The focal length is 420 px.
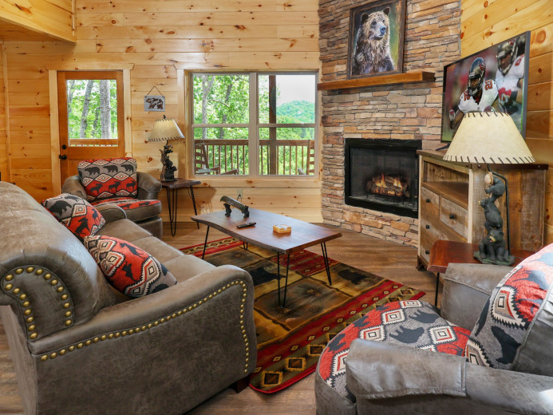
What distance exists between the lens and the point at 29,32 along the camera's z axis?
476cm

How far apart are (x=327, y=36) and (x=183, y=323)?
14.4 feet

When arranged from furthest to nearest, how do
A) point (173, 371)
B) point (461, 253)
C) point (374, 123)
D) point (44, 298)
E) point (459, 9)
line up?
point (374, 123) → point (459, 9) → point (461, 253) → point (173, 371) → point (44, 298)

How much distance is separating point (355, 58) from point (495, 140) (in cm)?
323

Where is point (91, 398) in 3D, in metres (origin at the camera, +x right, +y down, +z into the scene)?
(-0.64, 0.66, 1.47)

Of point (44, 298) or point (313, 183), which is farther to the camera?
point (313, 183)

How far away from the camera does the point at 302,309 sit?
9.39ft

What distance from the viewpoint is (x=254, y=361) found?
6.47 ft

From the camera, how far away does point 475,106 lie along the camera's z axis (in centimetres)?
298

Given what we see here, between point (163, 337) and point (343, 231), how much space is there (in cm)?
373

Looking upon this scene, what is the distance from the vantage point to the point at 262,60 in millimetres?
5308

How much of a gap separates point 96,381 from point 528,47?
2.66 metres

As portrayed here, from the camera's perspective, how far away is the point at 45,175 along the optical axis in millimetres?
5514

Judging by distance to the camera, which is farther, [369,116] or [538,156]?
[369,116]

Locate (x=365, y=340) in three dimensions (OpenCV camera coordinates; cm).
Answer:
(26, 39, 125)

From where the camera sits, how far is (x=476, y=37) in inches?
138

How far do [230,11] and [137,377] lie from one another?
4.78m

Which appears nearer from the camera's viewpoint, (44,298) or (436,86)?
(44,298)

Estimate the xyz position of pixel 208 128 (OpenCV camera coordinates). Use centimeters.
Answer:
(-90, -105, 564)

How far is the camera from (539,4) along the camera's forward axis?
253 cm

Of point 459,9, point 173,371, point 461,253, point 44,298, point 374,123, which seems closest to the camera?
point 44,298

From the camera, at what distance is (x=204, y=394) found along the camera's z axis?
1.81 meters

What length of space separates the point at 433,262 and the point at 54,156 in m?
5.02
